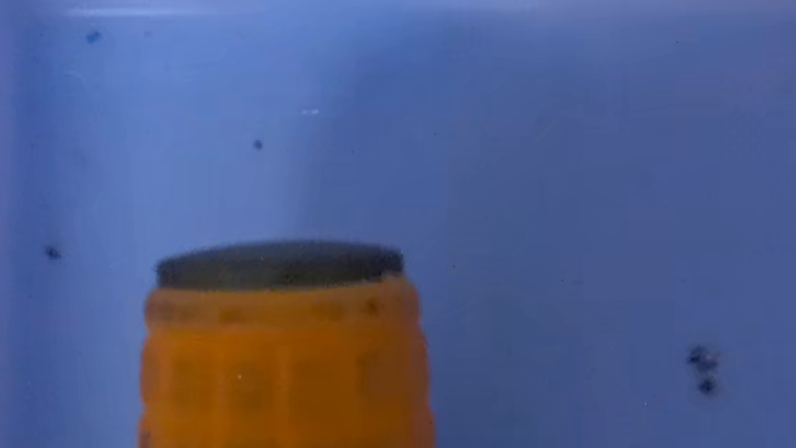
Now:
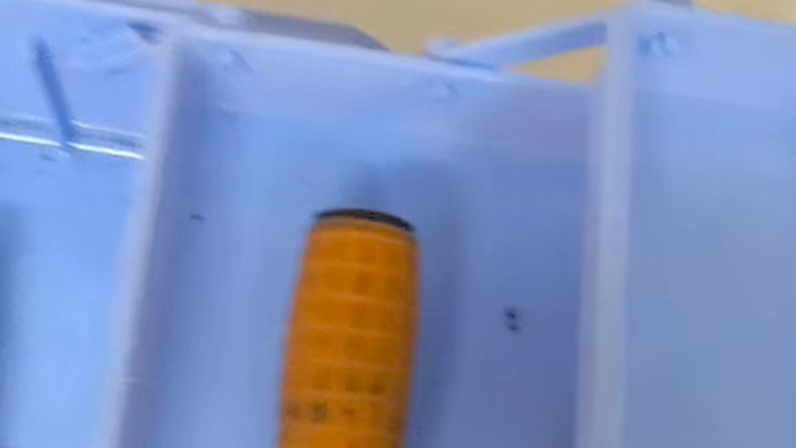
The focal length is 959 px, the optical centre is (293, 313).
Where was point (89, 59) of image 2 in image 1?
out of view
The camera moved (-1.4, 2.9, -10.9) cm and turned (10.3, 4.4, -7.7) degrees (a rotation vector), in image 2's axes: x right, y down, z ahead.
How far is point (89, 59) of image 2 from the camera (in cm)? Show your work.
In image 1: out of view, so can't triangulate
Estimated depth ≈ 23.7 cm
